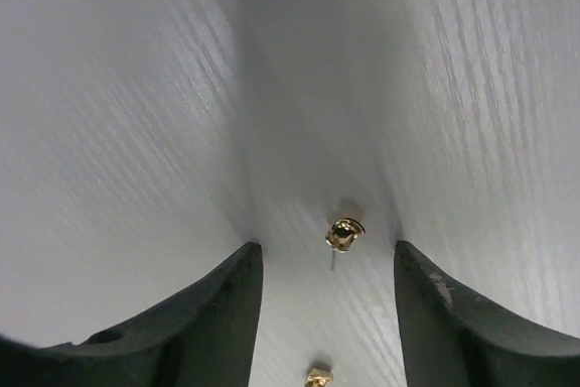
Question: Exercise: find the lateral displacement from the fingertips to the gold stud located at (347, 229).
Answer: Right by 0.007 meters.

